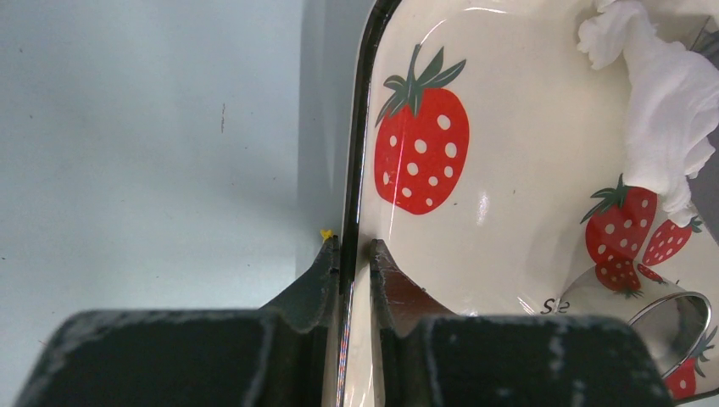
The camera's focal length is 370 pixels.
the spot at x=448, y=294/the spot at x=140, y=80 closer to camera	spot at x=140, y=80
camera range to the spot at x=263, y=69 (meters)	0.117
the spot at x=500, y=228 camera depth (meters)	0.171
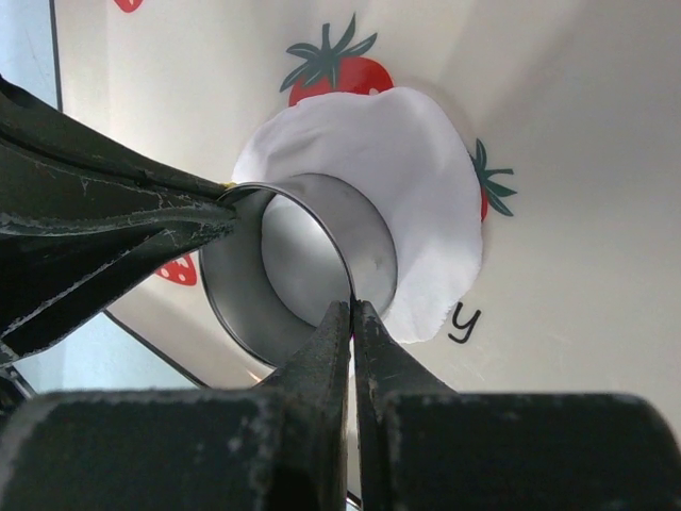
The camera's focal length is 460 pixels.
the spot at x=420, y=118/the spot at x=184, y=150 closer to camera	spot at x=420, y=118
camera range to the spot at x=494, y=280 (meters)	0.147
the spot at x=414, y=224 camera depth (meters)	0.156
